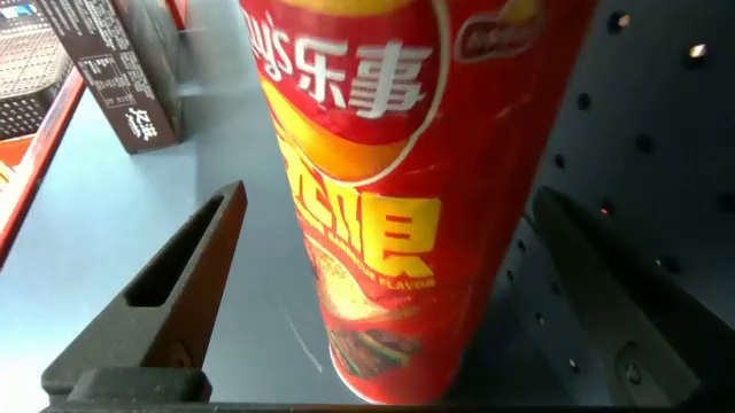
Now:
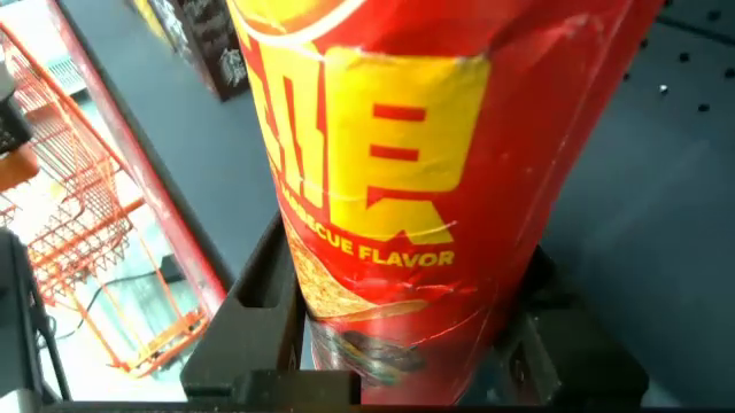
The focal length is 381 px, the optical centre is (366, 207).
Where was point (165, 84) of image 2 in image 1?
hidden
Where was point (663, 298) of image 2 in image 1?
out of view
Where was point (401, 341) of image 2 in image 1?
moved
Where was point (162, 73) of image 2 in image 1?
hidden
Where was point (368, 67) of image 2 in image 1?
moved
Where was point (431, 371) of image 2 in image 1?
on the gripper
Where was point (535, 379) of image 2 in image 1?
on the gripper
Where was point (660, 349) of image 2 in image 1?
out of view
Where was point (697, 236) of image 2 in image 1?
out of view
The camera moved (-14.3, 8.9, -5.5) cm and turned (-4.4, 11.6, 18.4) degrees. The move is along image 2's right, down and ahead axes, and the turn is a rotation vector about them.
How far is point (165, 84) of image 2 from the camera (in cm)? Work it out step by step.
Match in image 1: hidden, so can't triangulate
Estimated depth ≈ 39.0 cm
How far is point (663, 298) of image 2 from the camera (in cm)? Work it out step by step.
Match in image 1: out of view, so can't triangulate
Estimated depth ≈ 19.9 cm
